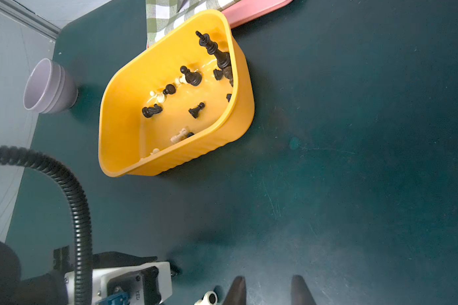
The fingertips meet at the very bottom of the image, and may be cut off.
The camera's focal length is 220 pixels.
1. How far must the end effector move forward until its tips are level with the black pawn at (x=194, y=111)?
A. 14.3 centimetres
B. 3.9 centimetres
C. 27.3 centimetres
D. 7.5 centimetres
C.
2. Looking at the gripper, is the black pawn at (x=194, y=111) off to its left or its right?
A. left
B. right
A.
